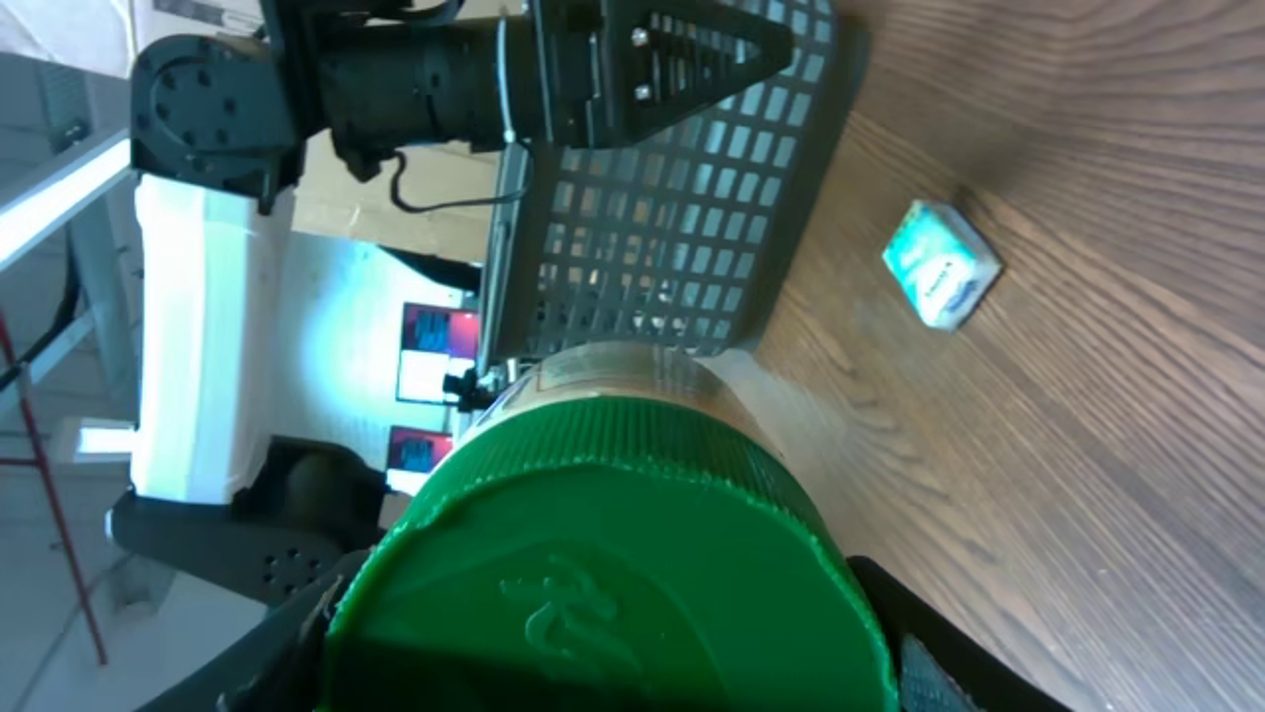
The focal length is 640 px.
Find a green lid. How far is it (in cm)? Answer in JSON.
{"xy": [603, 572], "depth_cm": 7.0}
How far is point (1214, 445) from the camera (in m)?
0.264
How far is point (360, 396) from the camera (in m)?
3.655
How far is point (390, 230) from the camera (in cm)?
89.3
